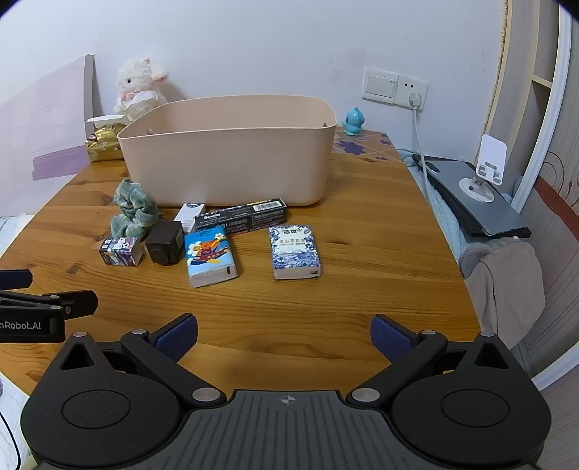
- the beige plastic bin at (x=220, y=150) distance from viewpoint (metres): 0.29
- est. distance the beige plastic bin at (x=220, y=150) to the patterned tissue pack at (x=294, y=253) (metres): 0.15
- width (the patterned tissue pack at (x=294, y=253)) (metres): 0.05
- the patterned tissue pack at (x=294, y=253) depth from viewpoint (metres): 0.28
